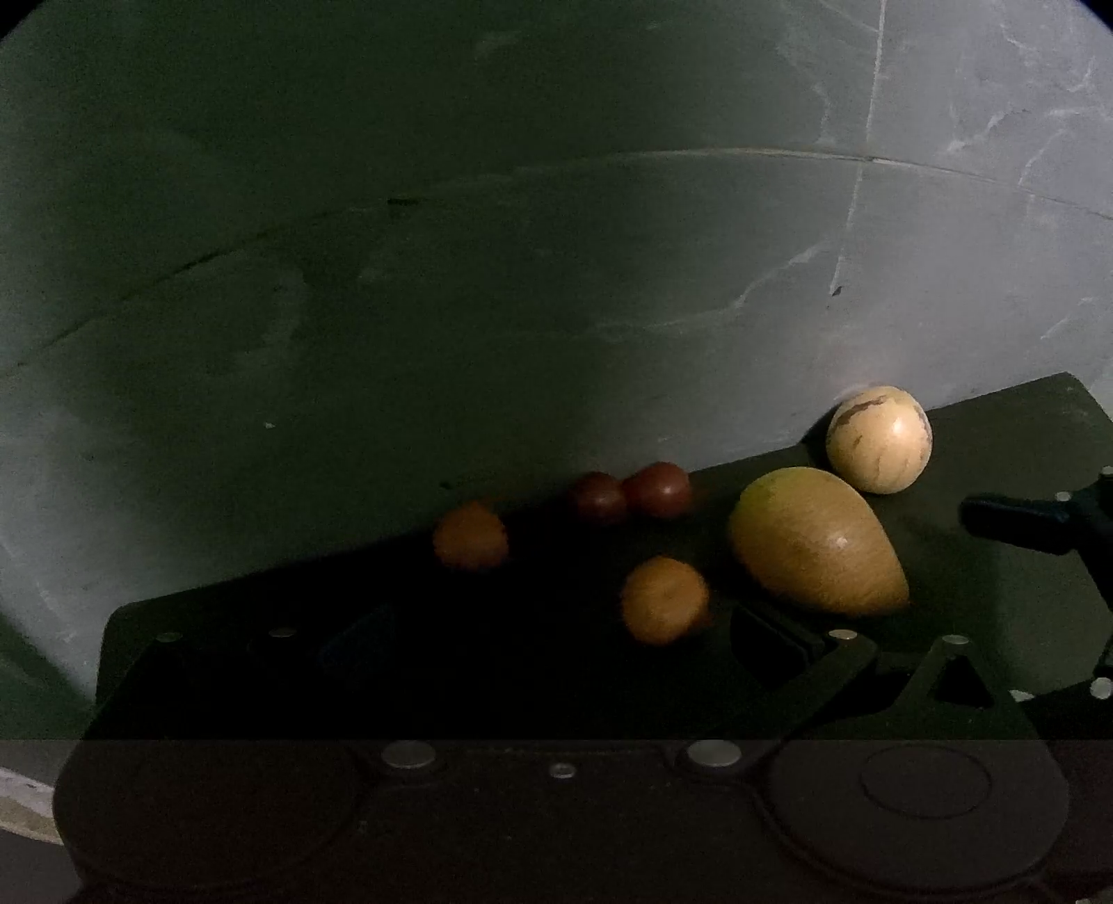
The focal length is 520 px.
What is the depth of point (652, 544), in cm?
19.5
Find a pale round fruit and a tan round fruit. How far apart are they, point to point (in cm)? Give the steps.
Pale round fruit: at (878, 434), depth ≈ 18.2 cm
Tan round fruit: at (666, 594), depth ≈ 15.8 cm
Gap across the image ≈ 10.9 cm
Depth gap = 18.2 - 15.8 = 2.4 cm
Distance = sqrt(gap across the image^2 + depth gap^2) = sqrt(10.9^2 + 2.4^2) = 11.2 cm
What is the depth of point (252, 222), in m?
0.09
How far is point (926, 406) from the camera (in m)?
0.24
